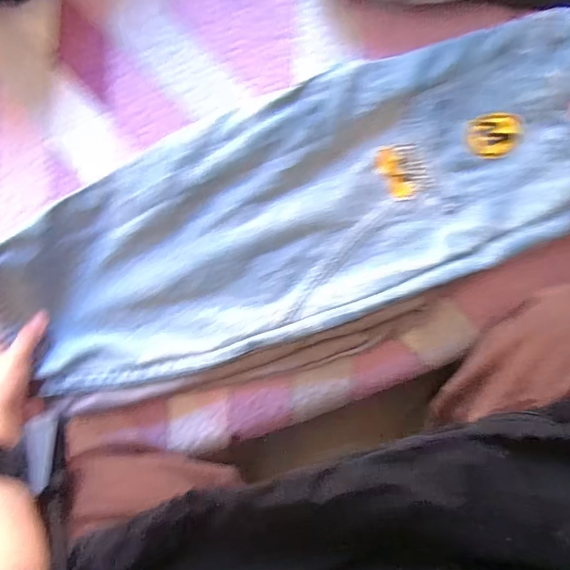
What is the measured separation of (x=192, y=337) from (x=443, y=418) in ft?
0.92

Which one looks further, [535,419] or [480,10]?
[480,10]

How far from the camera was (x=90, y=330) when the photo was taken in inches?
17.87

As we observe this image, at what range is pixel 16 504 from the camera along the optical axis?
320mm

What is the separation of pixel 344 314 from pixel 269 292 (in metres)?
0.08

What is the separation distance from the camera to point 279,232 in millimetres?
460

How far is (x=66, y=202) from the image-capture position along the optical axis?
17.97 inches

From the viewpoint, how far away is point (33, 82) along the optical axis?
20.64 inches

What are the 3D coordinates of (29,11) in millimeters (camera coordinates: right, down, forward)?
(-305, -323, 530)

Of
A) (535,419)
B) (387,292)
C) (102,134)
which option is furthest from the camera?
(102,134)

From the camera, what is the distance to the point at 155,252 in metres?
0.46

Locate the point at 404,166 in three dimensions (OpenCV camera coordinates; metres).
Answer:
(0.128, -0.125, 0.466)

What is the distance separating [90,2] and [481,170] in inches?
19.47

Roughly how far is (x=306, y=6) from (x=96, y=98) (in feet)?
0.88

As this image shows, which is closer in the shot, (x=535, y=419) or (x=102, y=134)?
(x=535, y=419)

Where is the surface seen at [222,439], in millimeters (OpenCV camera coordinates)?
(-72, 181, 476)

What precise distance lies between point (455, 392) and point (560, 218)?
205mm

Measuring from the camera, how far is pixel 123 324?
45.7cm

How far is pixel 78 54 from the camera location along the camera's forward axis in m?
0.53

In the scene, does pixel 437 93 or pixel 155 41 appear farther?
pixel 155 41

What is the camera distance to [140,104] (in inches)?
20.24

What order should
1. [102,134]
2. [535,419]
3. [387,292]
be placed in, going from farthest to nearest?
[102,134] > [387,292] > [535,419]

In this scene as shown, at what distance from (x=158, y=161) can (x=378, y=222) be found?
243 millimetres
